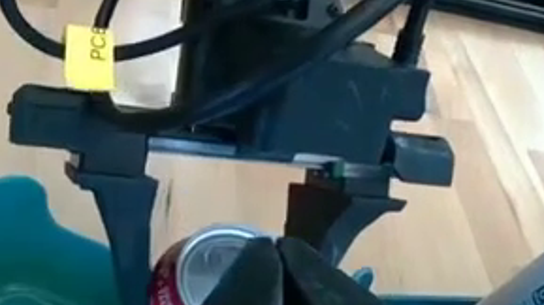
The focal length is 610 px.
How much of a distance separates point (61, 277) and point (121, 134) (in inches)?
6.16

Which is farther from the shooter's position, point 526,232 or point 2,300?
point 526,232

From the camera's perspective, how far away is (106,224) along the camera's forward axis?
0.215 meters

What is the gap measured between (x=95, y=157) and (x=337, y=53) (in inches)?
3.52

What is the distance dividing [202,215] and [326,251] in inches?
6.43

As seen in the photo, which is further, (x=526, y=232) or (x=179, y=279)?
(x=526, y=232)

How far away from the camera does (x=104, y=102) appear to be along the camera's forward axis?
0.203m

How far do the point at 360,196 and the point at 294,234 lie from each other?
0.141 feet

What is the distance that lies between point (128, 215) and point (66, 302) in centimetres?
14.6

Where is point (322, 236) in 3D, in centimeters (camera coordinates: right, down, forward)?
(2.1, 3.6, 26.5)

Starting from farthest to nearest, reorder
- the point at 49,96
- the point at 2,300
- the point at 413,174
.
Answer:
the point at 2,300
the point at 413,174
the point at 49,96

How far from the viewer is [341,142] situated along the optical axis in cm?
21.9

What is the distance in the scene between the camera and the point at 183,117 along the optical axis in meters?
0.204

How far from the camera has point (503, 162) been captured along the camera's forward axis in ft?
1.829

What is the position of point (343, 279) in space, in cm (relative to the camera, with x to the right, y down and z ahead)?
(1.0, 1.9, 9.0)

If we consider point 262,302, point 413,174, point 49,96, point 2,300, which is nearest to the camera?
point 262,302

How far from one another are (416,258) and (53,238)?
0.857 feet

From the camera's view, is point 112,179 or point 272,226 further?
point 272,226

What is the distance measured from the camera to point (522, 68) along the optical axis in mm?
672

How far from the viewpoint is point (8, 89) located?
0.426 meters

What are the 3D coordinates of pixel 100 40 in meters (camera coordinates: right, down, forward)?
(-0.057, -0.037, 0.201)

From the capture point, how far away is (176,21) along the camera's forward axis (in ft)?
1.756

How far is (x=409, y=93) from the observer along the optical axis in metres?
0.214
